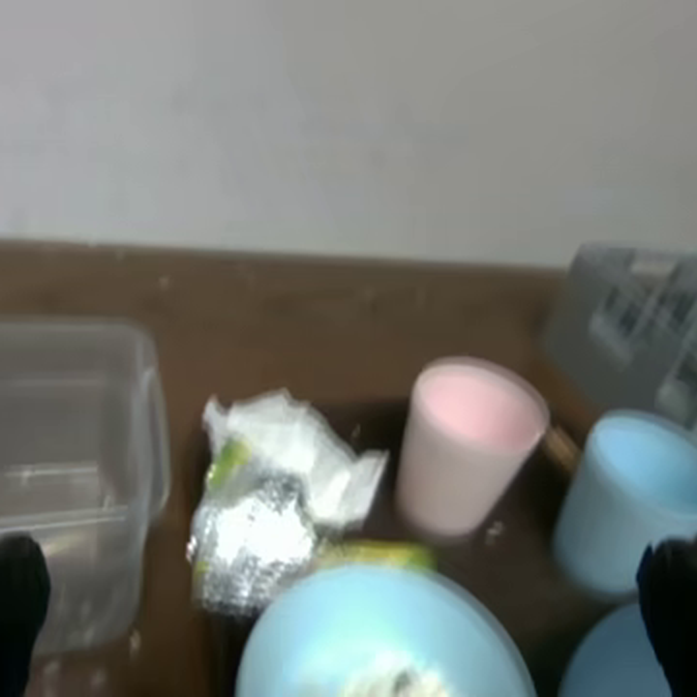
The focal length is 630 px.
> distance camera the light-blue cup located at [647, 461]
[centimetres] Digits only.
38
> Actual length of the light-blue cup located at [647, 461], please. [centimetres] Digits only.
11
